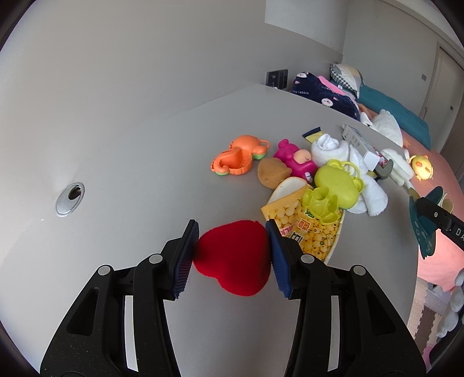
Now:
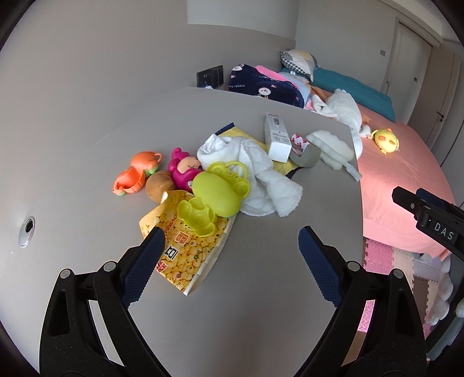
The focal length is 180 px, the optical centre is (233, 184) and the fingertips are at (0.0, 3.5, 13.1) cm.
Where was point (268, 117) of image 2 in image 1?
[350, 129]
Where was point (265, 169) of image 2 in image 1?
[365, 173]
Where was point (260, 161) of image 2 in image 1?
[362, 165]
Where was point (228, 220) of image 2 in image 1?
[343, 212]
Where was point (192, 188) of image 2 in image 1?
[315, 179]
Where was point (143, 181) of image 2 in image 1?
[251, 165]
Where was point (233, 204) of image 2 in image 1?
[355, 198]
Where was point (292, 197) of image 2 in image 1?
[383, 200]
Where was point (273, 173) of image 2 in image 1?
[370, 178]
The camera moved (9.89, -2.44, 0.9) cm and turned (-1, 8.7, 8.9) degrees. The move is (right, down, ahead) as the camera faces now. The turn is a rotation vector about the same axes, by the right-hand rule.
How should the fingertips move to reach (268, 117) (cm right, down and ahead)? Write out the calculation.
Match in image 1: (350, 129)
Lens distortion: too large to triangulate
Depth ≈ 29.2 cm
Right of the camera ≈ 6.2 cm
Down from the camera ≈ -11.7 cm
From the fingertips = (right, down, depth) - fingertips = (6.2, -11.7, 29.2) - (0.0, 3.5, 13.1) = (6.2, -15.2, 16.1) cm
If I closed now, would that point be between the fingertips? no
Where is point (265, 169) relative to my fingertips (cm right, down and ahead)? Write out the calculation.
Match in image 1: (365, 173)
Lens distortion: too large to triangulate
Depth ≈ 19.8 cm
Right of the camera = (x - centre x) × depth / focal length = (265 - 233) × 19.8 / 180 = 3.5 cm
Down from the camera = (y - centre y) × depth / focal length = (169 - 184) × 19.8 / 180 = -1.6 cm
From the fingertips = (right, down, depth) - fingertips = (3.5, -1.6, 19.8) - (0.0, 3.5, 13.1) = (3.5, -5.1, 6.7) cm
If I closed now, would that point be between the fingertips? no
